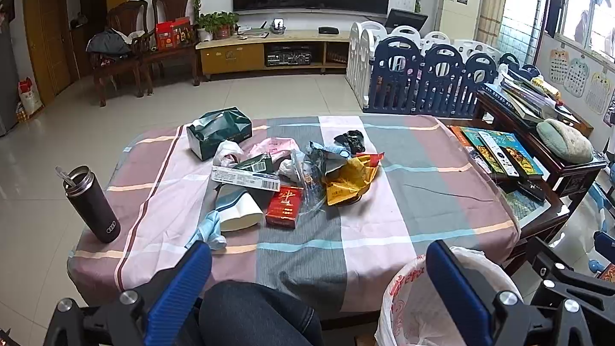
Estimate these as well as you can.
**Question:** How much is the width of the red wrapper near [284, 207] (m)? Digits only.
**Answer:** 0.058

